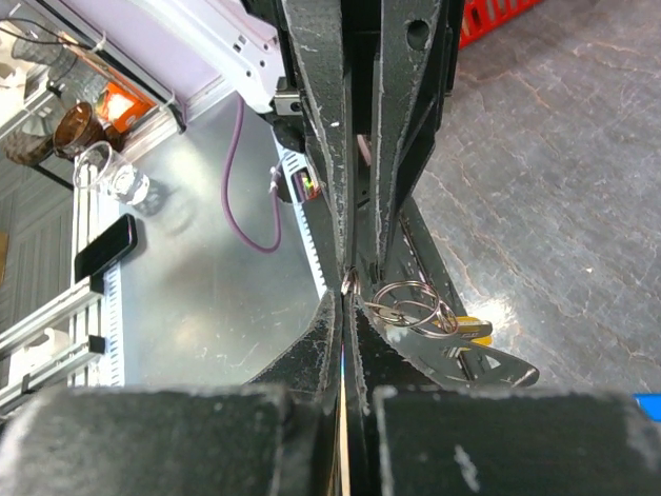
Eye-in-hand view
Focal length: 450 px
For the surface at (461, 224) and the surface at (647, 399), which is farther from the camera?
(A) the surface at (461, 224) (B) the surface at (647, 399)
(A)
Tell me how far into the scene the surface at (83, 134) sits, measured from the camera.
(A) 87.1 cm (B) 44.4 cm
(A)
Depth reading at the surface at (321, 138)?
(A) 8.8 cm (B) 15.3 cm (C) 5.1 cm
(B)
Looking at this photo, what's the depth of the surface at (160, 159)?
(A) 184.3 cm (B) 84.2 cm
(B)
What's the z-distance of the surface at (431, 211) from the camera?
(A) 93.0 cm (B) 53.2 cm
(B)
how far is the surface at (321, 138) from the surface at (431, 211) in real life
(A) 58.1 cm (B) 27.3 cm (C) 39.8 cm
(C)
